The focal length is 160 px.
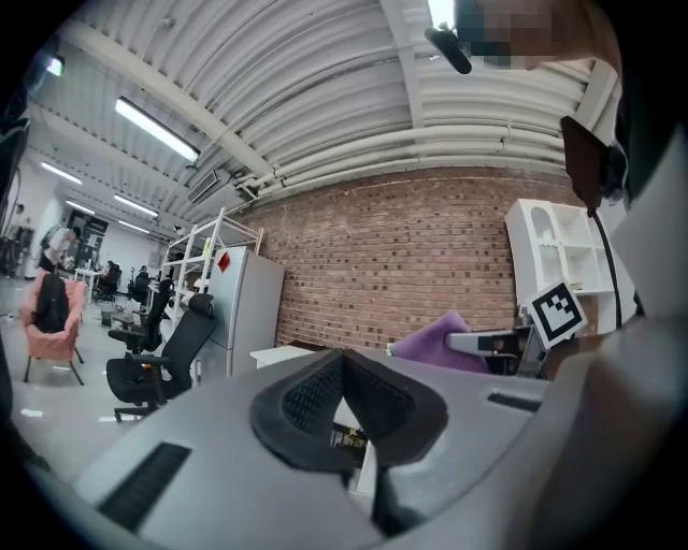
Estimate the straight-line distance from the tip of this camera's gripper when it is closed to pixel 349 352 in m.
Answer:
0.010

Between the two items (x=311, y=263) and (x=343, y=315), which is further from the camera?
(x=311, y=263)

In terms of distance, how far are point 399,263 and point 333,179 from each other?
50.01 inches

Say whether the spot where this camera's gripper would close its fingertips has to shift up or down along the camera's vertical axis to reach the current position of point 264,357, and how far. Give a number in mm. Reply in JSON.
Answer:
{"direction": "down", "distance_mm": 517}

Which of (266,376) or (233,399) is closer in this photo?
(233,399)

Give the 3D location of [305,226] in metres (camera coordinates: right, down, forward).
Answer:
(-0.424, -0.538, 1.813)

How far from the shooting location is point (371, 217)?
151.4 centimetres

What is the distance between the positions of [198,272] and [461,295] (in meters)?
3.918

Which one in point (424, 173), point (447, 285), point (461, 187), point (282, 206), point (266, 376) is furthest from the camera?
point (282, 206)

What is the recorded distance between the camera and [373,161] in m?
1.413

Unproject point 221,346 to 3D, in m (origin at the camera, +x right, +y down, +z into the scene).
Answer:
(-0.995, 0.613, 1.092)

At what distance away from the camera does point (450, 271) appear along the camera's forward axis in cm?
114.3

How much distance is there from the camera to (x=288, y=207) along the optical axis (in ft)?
6.638

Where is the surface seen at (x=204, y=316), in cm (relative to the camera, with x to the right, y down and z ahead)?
(-112.3, 35.9, 106.8)

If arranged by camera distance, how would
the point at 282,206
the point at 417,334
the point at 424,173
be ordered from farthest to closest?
the point at 282,206
the point at 424,173
the point at 417,334

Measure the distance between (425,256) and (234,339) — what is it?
1.701 m

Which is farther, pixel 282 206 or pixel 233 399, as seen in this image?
pixel 282 206

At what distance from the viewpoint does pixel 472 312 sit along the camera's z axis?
1014mm

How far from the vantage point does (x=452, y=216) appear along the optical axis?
1.216 m

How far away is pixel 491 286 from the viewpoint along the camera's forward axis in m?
0.987

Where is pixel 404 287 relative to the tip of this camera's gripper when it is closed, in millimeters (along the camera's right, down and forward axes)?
(495, 67, 1151)

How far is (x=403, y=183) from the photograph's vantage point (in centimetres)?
146.4

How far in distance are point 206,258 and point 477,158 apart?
9.247ft

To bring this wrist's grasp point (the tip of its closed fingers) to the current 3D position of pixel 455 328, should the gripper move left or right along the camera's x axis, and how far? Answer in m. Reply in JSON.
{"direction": "right", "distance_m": 0.167}

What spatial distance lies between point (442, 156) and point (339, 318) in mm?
1811

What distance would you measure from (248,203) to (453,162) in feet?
8.987

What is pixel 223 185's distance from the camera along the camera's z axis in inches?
75.33
